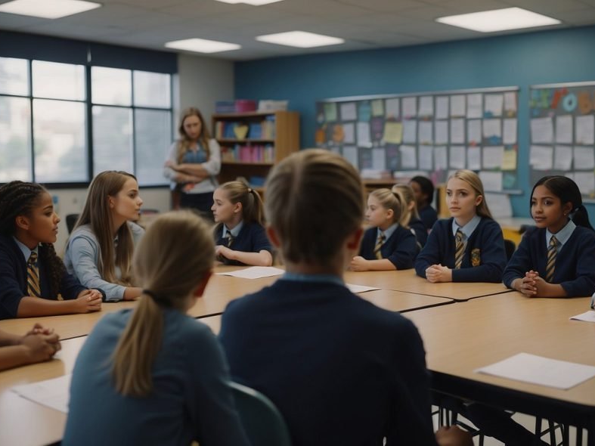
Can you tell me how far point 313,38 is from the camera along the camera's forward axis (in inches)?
287

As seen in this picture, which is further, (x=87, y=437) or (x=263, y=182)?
(x=263, y=182)

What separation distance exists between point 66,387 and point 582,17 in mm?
5545

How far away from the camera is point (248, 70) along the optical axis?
9.09 m

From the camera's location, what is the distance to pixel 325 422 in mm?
1293

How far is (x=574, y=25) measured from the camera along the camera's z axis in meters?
6.31

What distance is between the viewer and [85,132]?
25.8 ft

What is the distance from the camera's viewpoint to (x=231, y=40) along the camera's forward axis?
750cm

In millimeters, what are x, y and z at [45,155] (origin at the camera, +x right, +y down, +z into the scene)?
(-2646, -711, 7564)

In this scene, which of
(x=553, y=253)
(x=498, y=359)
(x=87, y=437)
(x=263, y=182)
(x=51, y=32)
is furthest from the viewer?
(x=263, y=182)

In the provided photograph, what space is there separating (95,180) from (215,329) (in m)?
1.14

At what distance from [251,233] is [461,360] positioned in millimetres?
2293

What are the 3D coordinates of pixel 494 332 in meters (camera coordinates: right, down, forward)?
(0.61, 0.34, 2.20)

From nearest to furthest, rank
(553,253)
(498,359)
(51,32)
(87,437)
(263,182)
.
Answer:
(87,437) < (498,359) < (553,253) < (51,32) < (263,182)

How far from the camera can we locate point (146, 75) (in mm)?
8350

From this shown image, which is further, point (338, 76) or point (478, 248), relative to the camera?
point (338, 76)

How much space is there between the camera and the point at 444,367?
180 centimetres

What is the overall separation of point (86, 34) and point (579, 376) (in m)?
6.58

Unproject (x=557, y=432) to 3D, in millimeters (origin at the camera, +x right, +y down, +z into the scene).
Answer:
(1287, 1038, 3541)

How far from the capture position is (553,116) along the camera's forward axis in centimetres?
654

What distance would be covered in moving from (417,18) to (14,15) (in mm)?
3475

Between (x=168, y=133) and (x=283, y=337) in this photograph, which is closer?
(x=283, y=337)

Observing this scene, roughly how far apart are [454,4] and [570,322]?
148 inches
